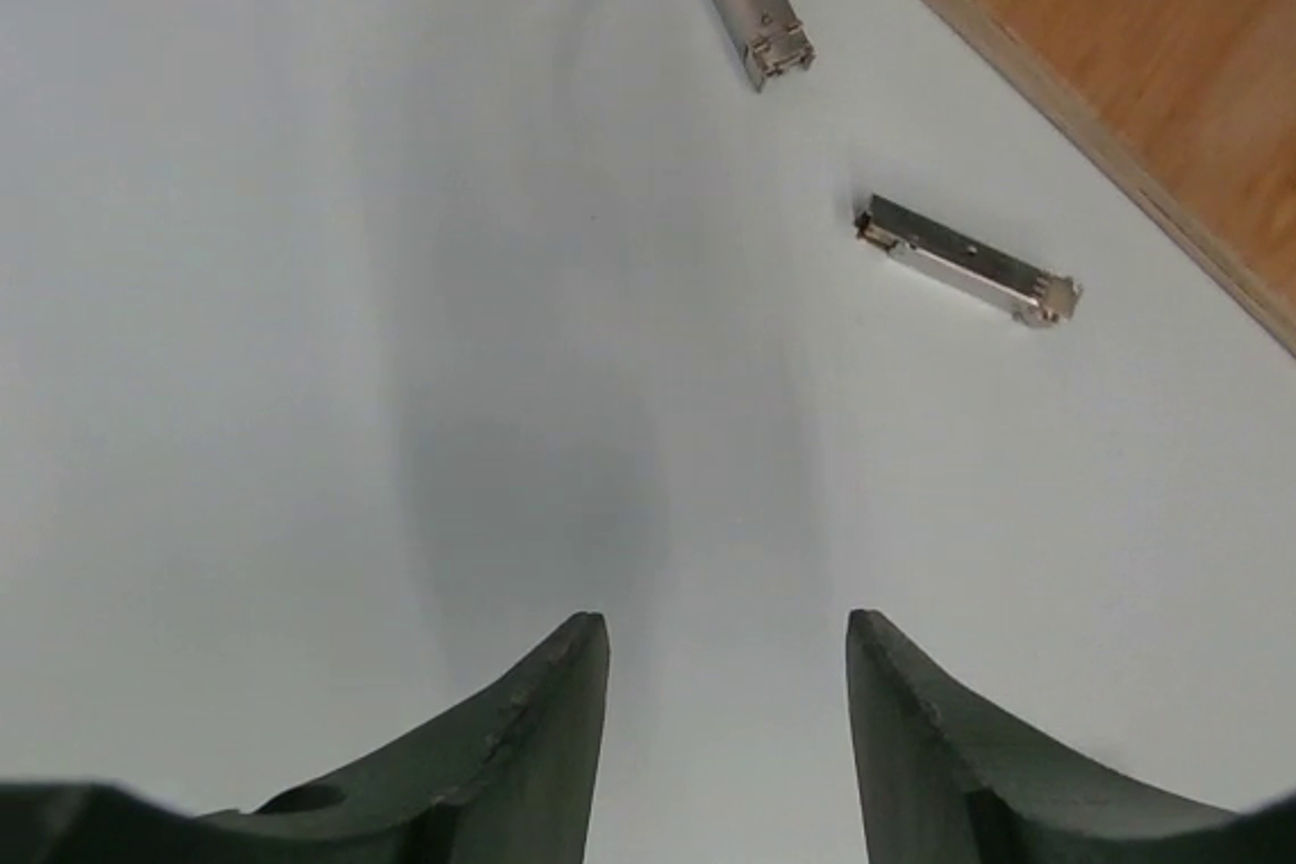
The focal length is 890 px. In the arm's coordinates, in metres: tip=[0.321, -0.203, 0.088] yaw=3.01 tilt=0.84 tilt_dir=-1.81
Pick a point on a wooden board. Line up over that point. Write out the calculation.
Wooden board: pixel (1269, 112)
Where the gripper would land: (692, 587)
Gap right in the image ~ 0.140 m
Gap up in the image ~ 0.114 m
Image right, in the arm's axes = (cos(yaw), sin(yaw)) = (cos(3.01), sin(3.01)) = (-0.991, 0.131)
Image up, in the arm's axes = (-sin(yaw), cos(yaw)) = (-0.131, -0.991)
Move = gap right * image right + gap up * image up = 0.140 * (-0.991, 0.131) + 0.114 * (-0.131, -0.991) = (-0.154, -0.095) m
New position = tip + move = (0.321, -0.203) + (-0.154, -0.095) = (0.167, -0.298) m
Length of the move = sqrt((-0.154)**2 + (-0.095)**2) = 0.181 m
Lined up before moving (within 0.02 m)? 0.181 >= 0.02, so no
